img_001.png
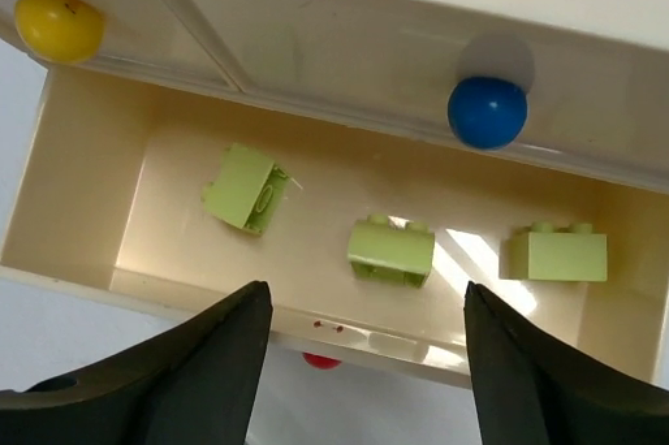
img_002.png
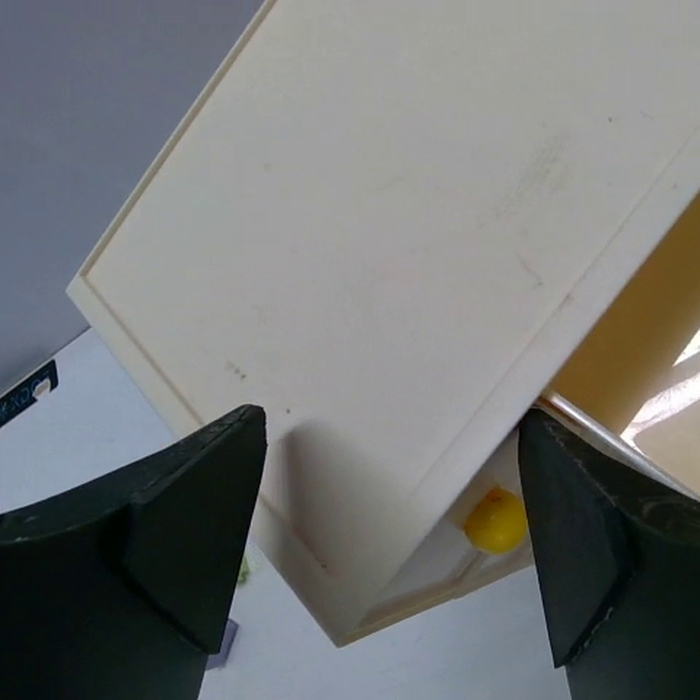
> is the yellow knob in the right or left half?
right
